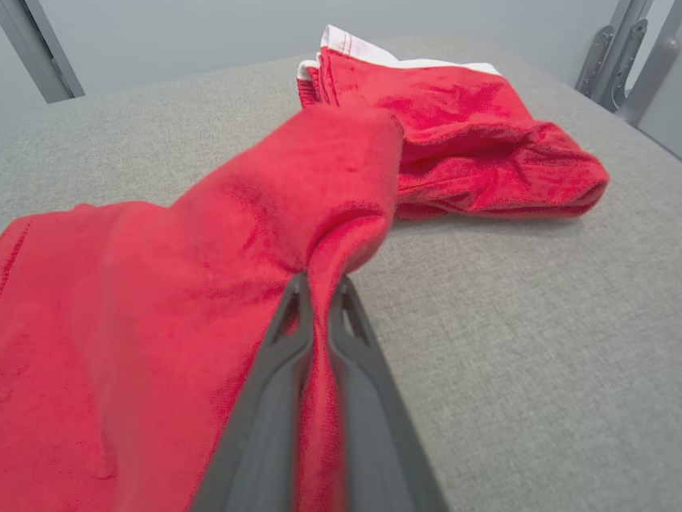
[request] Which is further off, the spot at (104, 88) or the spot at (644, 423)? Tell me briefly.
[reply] The spot at (104, 88) is the farther one.
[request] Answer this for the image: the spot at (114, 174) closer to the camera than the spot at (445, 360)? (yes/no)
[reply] no
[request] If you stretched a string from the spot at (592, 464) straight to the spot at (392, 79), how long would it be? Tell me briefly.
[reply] Looks like 23 cm.
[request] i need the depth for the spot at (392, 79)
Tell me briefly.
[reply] Roughly 26 cm from the viewpoint.
